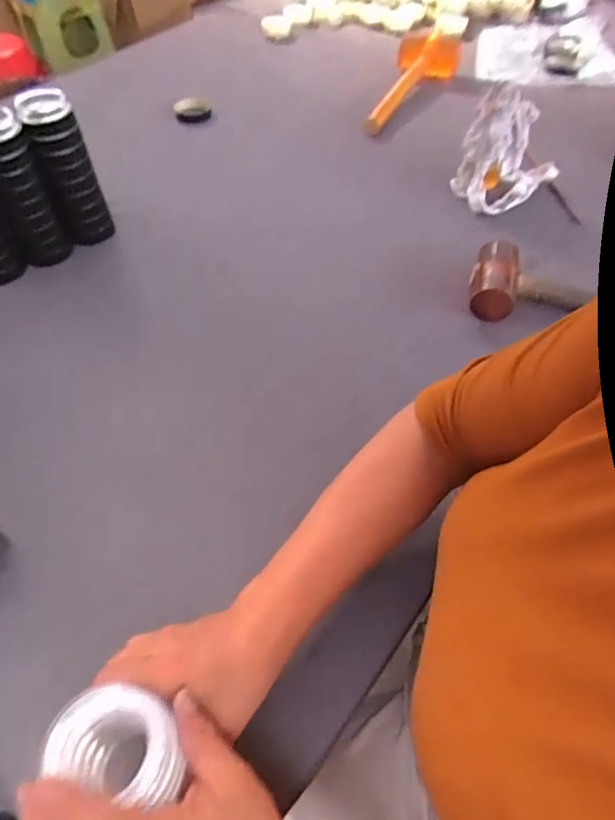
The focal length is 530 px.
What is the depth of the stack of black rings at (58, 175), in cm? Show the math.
Edges: (35, 87), (95, 244)
Actual size ≈ 22.6 cm
Size in pixels = √((95 − 35)² + (244 − 87)²) = 168 px
Depth = focal length × actual size / size in pixels = 530 × 22.6 / 168 = 71.3 cm
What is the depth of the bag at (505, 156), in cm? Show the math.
Edges: (502, 84), (502, 213)
Actual size ≈ 19.4 cm
Size in pixels = 213 − 84 = 129 px
Depth = focal length × actual size / size in pixels = 530 × 19.4 / 129 = 79.7 cm
